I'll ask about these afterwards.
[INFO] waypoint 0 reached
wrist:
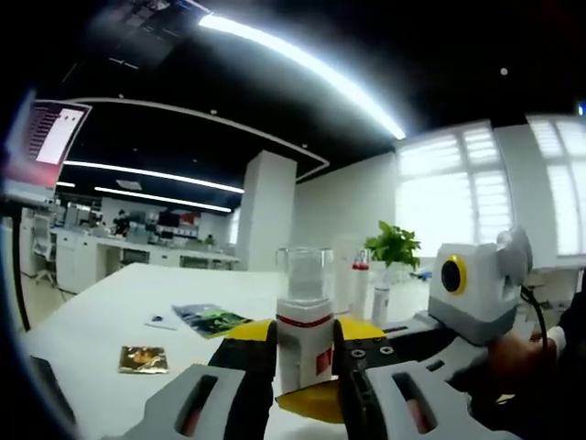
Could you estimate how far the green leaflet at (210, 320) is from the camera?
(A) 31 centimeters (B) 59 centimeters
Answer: (A)
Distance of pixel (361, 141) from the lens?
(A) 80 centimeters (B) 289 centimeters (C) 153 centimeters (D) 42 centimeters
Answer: (B)
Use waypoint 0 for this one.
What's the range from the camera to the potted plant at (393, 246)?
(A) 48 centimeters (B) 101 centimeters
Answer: (B)
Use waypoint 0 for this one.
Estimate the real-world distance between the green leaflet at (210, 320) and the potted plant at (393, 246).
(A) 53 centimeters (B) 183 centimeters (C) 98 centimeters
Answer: (C)
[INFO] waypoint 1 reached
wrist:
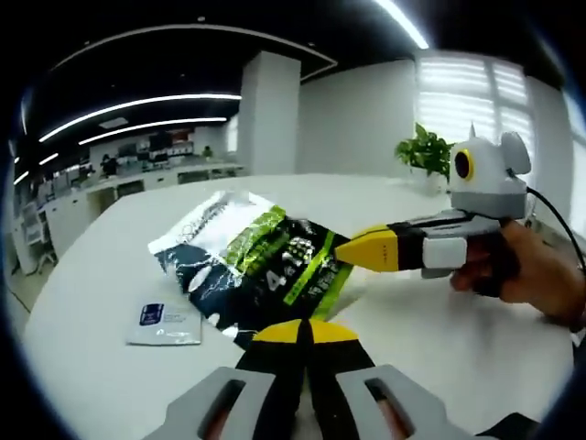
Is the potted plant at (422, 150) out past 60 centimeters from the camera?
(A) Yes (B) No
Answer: (A)
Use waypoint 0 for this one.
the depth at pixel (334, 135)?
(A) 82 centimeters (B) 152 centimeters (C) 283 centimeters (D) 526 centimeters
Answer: (C)
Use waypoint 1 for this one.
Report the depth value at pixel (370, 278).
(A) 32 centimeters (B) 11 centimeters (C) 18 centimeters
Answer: (C)
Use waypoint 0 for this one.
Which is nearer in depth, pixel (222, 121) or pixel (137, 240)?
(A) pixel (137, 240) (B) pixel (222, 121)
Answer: (B)
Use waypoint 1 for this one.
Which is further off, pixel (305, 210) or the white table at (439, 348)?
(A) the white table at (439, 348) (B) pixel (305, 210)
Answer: (B)
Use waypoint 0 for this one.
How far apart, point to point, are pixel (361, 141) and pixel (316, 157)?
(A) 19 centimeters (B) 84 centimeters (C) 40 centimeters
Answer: (B)
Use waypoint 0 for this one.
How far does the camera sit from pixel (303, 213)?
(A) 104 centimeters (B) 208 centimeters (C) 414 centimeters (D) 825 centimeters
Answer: (C)
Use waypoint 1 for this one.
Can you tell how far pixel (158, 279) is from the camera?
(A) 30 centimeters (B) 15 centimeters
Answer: (B)
